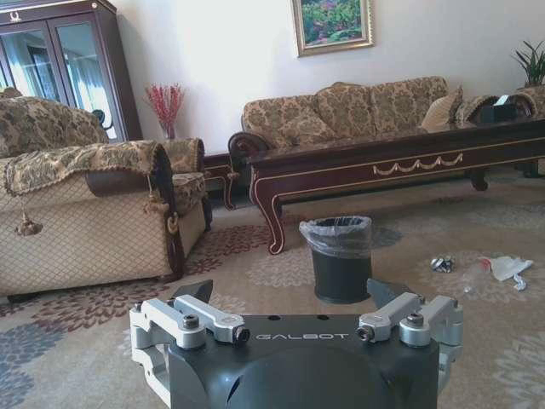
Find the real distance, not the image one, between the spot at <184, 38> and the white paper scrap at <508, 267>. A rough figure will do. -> approximately 3.5 meters
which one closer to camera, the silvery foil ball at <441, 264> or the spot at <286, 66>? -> the silvery foil ball at <441, 264>
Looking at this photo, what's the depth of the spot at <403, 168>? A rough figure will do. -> approximately 1.7 meters
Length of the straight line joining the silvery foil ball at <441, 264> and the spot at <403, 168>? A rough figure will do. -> approximately 0.6 meters
